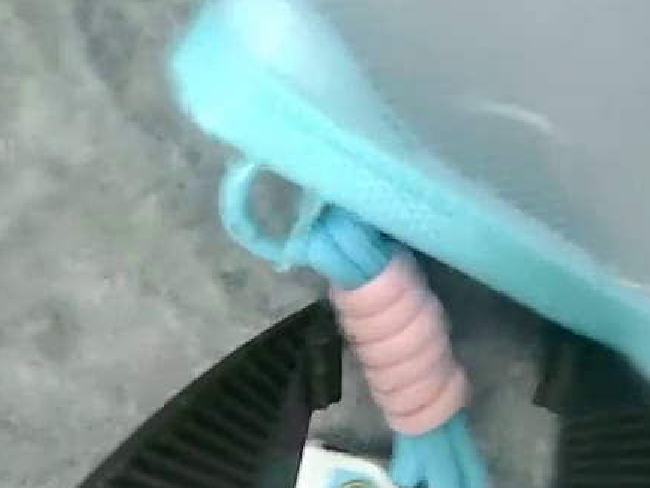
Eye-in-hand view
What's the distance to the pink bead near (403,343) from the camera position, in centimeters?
11.0 centimeters
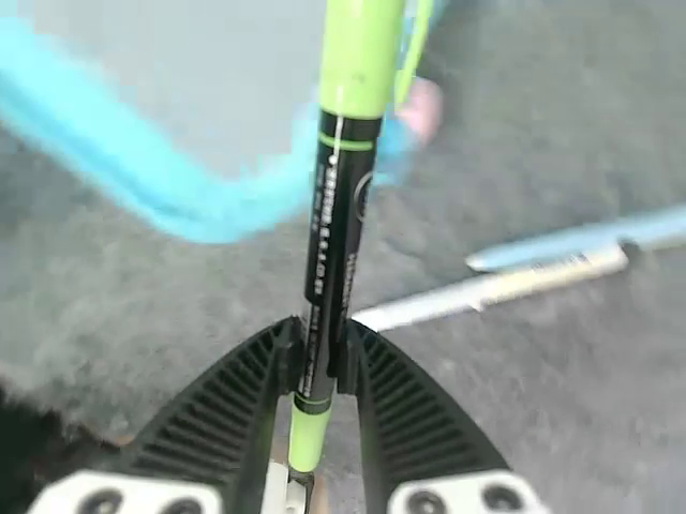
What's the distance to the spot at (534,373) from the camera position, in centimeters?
26.9 centimeters
